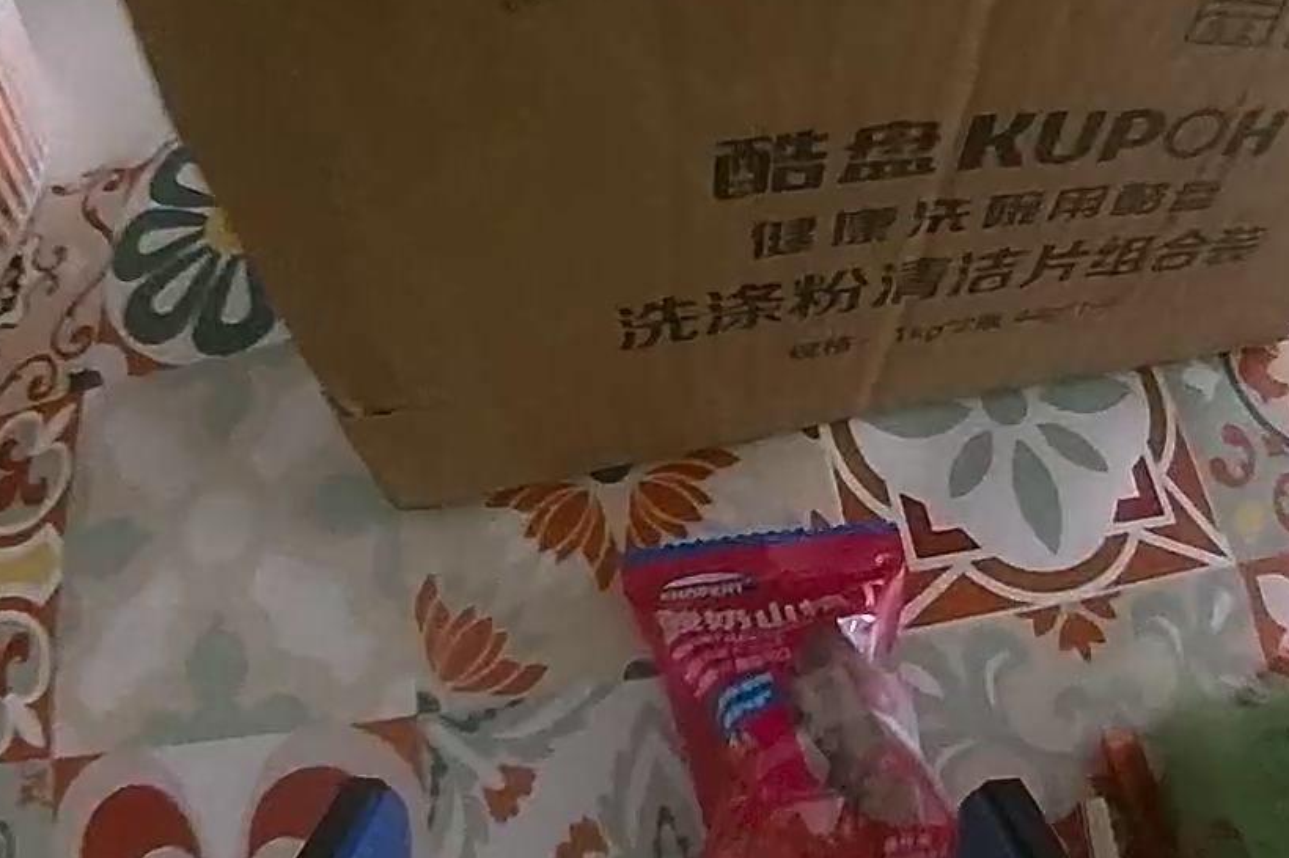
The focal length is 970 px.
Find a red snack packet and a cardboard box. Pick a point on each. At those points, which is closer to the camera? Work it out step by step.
Red snack packet: pixel (819, 794), depth ≈ 15.9 cm
Cardboard box: pixel (672, 13), depth ≈ 10.0 cm
Depths: 10.0 < 15.9
Closer to the camera: cardboard box
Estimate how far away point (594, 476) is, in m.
0.210
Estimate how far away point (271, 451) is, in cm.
21.4
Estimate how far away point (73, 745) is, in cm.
18.6
